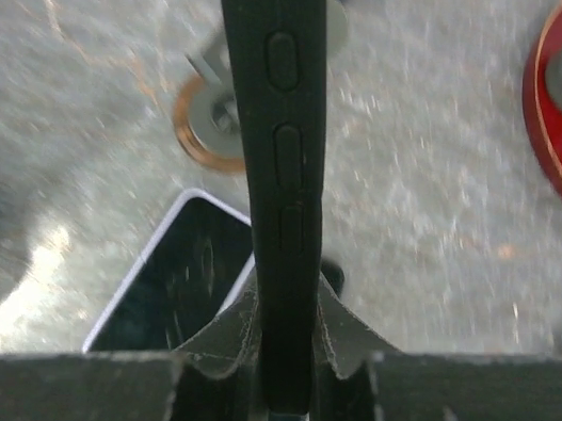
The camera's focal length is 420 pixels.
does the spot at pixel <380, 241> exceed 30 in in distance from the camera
no
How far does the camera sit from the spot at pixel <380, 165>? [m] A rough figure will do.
It's about 0.38 m away.
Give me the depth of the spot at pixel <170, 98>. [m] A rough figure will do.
Its depth is about 0.35 m.
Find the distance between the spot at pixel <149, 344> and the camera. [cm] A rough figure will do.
About 31 cm.
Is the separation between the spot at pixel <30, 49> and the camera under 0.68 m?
yes
